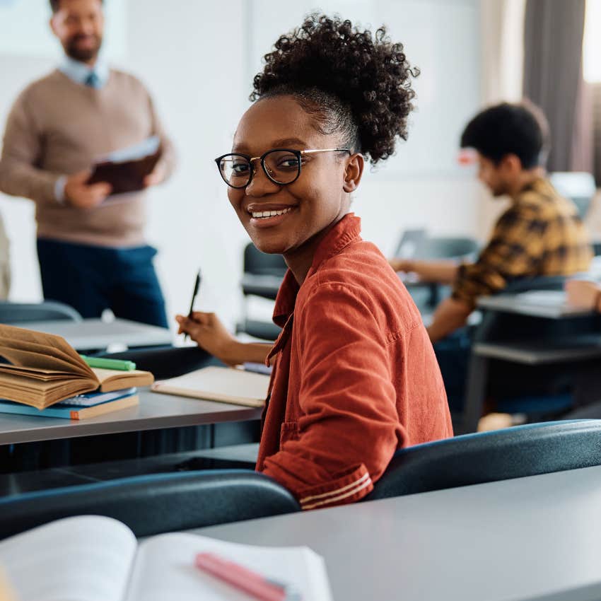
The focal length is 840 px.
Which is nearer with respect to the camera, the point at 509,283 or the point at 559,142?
the point at 509,283

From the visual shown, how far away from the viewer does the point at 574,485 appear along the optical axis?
3.35ft

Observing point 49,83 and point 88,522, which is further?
point 49,83

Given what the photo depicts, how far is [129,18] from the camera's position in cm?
550

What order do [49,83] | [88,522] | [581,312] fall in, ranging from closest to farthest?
[88,522] → [581,312] → [49,83]

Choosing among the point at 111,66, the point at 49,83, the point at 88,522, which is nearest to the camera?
the point at 88,522

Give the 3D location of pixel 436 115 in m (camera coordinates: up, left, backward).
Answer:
(1.50, -1.10, -6.82)

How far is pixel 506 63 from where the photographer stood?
6883 mm

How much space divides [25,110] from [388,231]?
3773 millimetres

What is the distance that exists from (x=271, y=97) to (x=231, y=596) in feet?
2.70

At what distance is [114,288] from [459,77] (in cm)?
446

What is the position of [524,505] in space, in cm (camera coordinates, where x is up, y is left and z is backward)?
(-23, -26, -96)

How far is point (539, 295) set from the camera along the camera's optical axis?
3.10 m

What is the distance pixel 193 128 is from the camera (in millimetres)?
5883

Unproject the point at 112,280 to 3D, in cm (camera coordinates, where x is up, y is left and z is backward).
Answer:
(8, 75, -336)

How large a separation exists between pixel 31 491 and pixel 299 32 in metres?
0.94

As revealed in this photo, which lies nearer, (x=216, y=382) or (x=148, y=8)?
(x=216, y=382)

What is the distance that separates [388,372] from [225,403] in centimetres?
55

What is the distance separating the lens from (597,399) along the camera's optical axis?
3031 mm

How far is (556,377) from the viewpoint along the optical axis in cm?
312

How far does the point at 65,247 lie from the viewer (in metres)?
3.38

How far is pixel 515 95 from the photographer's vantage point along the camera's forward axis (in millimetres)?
6820

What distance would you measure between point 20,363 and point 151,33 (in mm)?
4523
